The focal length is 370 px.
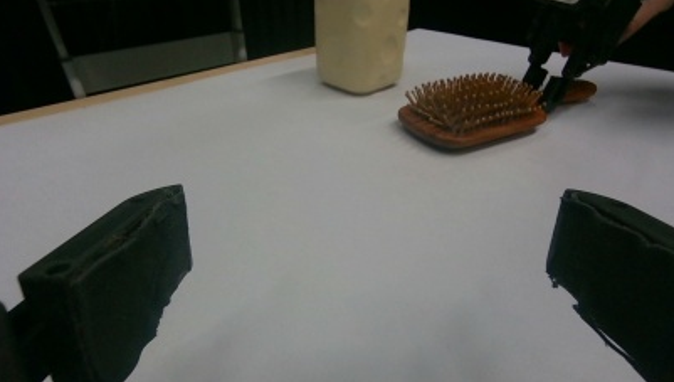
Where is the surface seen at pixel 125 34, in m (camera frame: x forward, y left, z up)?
(1.583, 0.934, 0.690)

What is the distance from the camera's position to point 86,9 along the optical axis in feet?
4.725

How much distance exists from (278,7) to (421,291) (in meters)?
2.278

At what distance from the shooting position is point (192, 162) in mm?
288

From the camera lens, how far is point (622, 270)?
0.232 feet

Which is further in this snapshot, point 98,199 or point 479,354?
point 98,199

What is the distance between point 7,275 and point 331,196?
0.186 metres

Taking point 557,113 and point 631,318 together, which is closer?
point 631,318

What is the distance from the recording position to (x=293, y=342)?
0.161m

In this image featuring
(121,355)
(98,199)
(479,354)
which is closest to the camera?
(121,355)

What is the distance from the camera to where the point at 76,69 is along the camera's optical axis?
4.716 ft

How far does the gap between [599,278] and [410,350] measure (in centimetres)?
9.9

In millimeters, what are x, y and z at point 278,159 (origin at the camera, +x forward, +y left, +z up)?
(293, 47, 26)

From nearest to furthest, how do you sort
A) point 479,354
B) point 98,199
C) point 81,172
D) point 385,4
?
point 479,354, point 98,199, point 81,172, point 385,4

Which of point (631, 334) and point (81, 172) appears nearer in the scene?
point (631, 334)

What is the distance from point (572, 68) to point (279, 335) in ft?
1.134

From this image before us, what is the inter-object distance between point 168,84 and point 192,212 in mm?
283

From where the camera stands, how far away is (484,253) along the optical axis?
20.7 cm

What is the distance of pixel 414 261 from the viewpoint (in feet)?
0.660

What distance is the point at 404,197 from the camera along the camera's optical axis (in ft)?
0.821

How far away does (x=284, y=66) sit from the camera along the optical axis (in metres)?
0.508

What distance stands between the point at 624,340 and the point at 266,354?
0.128 metres

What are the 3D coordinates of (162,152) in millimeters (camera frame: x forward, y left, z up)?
(302, 146, 32)
